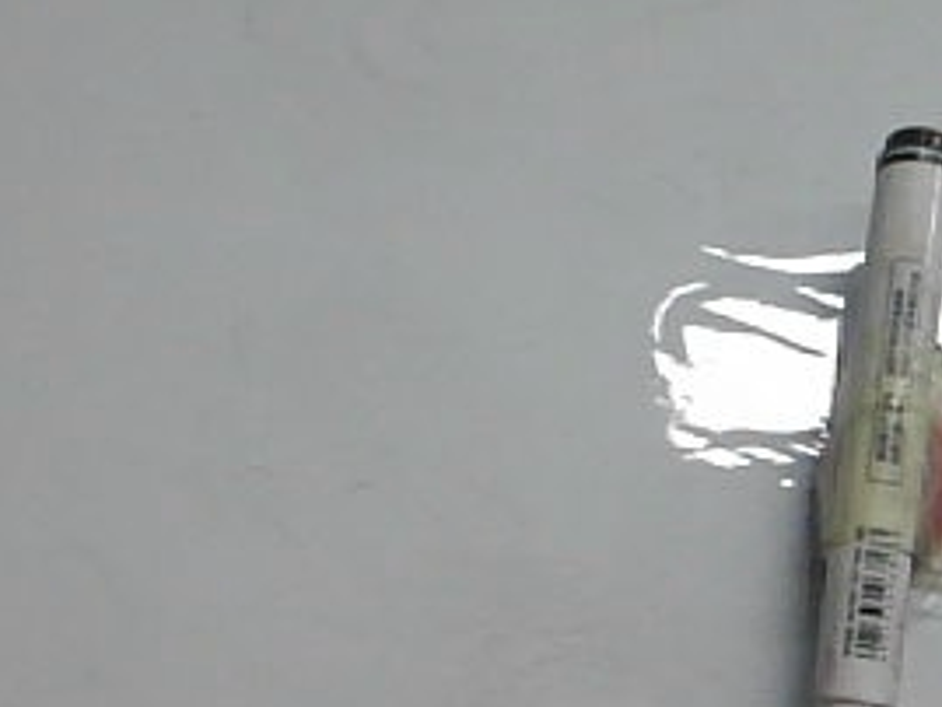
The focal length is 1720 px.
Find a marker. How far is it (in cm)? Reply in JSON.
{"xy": [877, 432], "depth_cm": 30.8}
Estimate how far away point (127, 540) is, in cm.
32.9
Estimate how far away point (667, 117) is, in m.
0.364
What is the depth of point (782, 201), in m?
0.357
